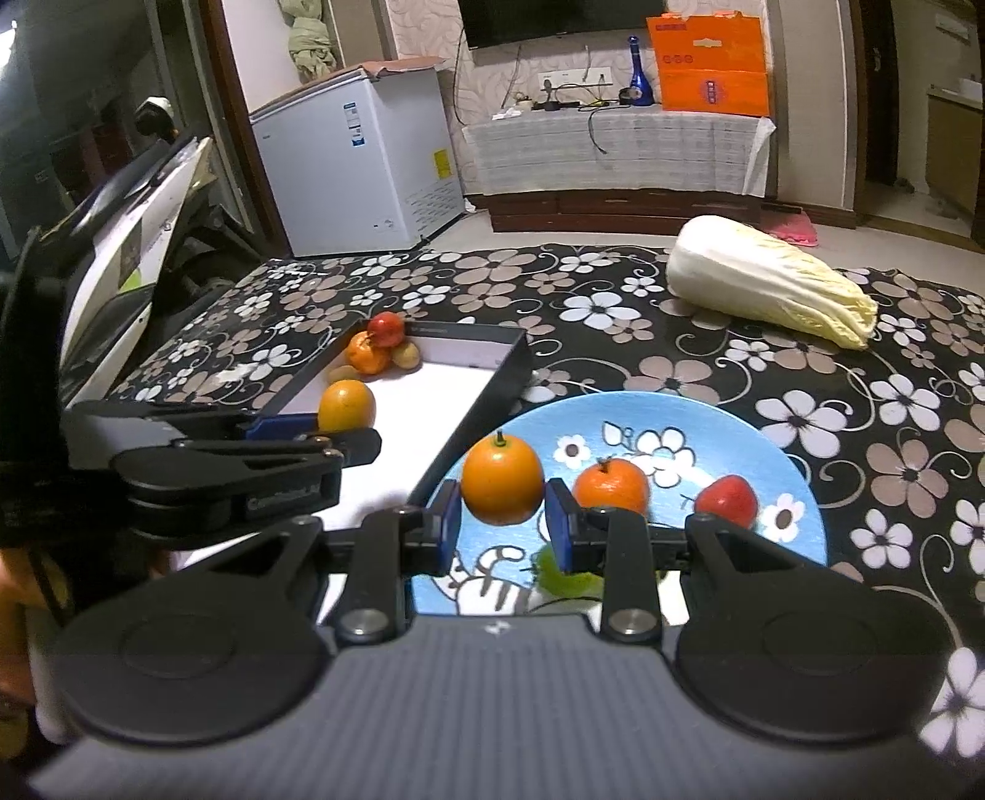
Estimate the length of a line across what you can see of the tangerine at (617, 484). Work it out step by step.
Real size ≈ 3.8 cm
Opposite edges: (575, 480), (649, 488)
Size in pixels = √((649 − 575)² + (488 − 480)²) = 74 px
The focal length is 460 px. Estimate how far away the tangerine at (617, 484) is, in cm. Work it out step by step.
Depth = focal length × real size ÷ size in pixels = 460 × 3.8 ÷ 74 = 23.6 cm
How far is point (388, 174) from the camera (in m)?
1.746
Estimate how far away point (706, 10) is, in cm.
131.9
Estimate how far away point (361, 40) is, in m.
1.890
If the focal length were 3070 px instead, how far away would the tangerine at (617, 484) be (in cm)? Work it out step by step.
Depth = focal length × real size ÷ size in pixels = 3070 × 3.8 ÷ 74 = 157.6 cm
